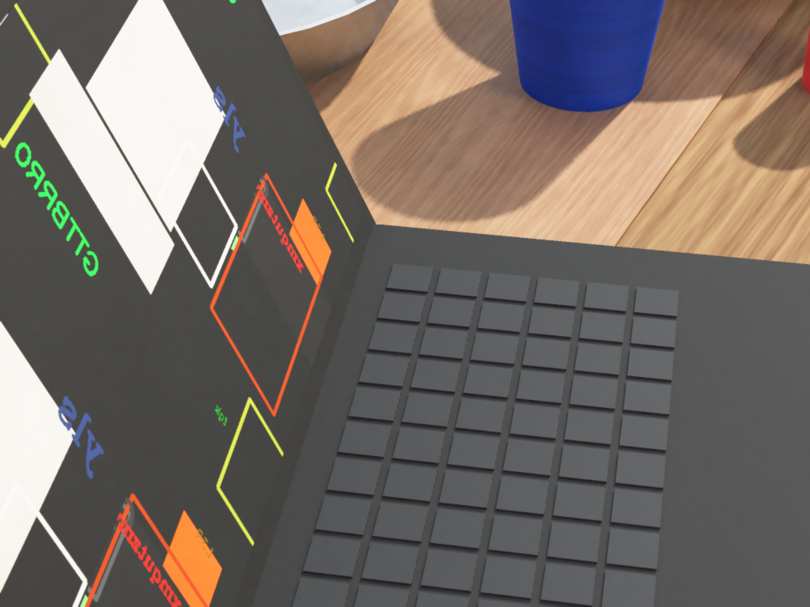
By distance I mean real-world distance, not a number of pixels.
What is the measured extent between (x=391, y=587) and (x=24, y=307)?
15.6cm

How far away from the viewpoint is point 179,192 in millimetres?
579

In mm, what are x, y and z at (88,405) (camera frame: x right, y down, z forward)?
(-88, 29, 501)

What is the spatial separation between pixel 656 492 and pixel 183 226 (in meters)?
0.180

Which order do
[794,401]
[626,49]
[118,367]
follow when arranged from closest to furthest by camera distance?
[118,367] → [794,401] → [626,49]

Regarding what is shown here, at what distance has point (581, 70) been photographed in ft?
2.627

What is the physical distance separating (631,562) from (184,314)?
163 mm

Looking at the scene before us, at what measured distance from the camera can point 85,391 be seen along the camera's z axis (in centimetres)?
50.1

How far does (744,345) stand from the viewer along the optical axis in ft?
2.177

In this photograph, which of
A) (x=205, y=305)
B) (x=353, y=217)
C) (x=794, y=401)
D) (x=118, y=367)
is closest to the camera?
(x=118, y=367)

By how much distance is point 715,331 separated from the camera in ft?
2.199

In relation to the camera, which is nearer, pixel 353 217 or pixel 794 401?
pixel 794 401

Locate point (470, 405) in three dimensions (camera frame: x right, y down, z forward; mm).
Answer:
(23, 36, 636)

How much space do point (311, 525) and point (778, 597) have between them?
0.151 m

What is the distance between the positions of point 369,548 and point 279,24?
369 mm

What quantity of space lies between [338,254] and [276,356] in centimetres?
8.1

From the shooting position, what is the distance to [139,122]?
56.6cm

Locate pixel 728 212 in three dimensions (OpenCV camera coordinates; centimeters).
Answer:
(13.6, -3.8, 75.7)

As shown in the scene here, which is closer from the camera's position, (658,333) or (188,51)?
(188,51)

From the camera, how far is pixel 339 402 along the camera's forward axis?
63.9cm

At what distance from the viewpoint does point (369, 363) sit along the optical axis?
2.149 ft

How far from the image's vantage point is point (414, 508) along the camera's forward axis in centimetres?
59.5
